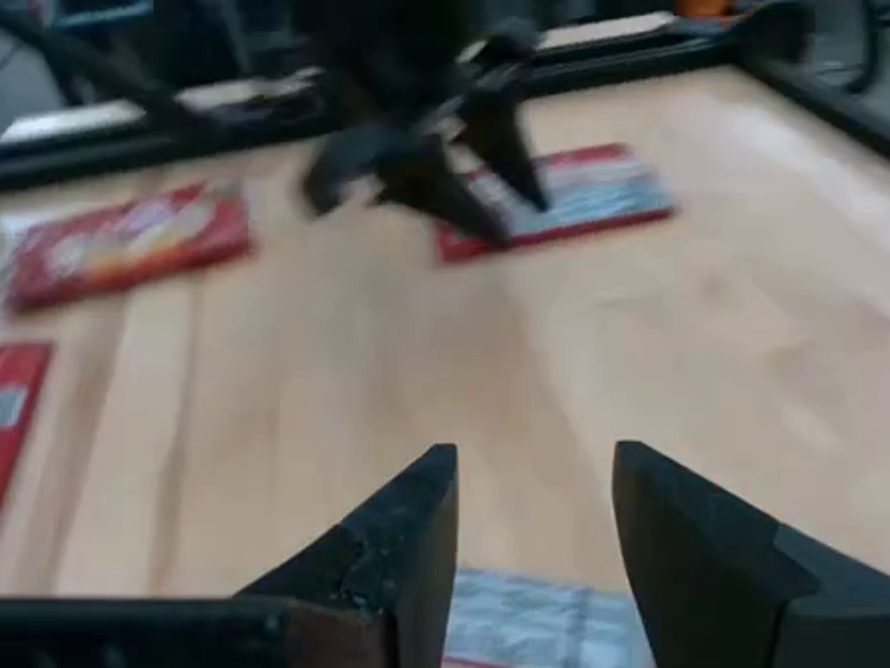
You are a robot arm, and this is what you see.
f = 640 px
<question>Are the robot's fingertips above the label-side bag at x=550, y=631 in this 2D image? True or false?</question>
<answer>true</answer>
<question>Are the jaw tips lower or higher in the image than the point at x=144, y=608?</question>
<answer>higher</answer>
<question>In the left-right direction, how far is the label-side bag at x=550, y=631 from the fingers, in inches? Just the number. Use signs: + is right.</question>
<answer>+0.7</answer>
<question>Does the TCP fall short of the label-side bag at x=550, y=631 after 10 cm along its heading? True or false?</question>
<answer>false</answer>
